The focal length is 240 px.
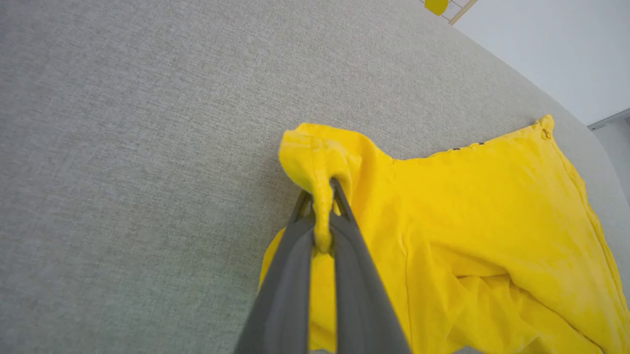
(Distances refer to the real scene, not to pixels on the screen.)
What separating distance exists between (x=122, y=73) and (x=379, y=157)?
17.2cm

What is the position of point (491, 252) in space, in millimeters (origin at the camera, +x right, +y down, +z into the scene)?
(143, 69, 188)

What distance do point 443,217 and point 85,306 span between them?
23.0 cm

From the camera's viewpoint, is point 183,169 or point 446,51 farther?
point 446,51

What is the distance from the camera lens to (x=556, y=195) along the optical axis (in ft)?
0.911

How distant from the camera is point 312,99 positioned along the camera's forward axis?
18.2 centimetres

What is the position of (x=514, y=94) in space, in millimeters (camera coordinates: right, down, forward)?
(285, -104, 331)

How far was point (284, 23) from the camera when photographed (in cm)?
19.7

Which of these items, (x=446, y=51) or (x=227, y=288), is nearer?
(x=227, y=288)

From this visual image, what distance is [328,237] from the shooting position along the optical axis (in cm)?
7.5

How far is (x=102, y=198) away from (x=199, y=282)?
0.219 ft

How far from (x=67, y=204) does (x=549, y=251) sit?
0.384 m

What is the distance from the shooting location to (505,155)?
0.842ft

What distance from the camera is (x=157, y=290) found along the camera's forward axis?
0.121 meters

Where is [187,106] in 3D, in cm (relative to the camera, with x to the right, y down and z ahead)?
(-7.9, -3.8, 14.8)

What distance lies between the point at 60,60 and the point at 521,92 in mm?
509

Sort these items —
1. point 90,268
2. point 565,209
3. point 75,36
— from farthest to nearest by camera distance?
point 565,209
point 75,36
point 90,268

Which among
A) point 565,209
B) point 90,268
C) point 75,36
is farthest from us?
point 565,209

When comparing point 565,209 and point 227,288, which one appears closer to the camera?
point 227,288

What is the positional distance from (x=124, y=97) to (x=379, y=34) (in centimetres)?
22.9

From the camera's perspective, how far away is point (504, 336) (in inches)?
6.19

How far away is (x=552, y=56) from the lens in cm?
96.5

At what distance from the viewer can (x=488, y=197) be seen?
8.77 inches
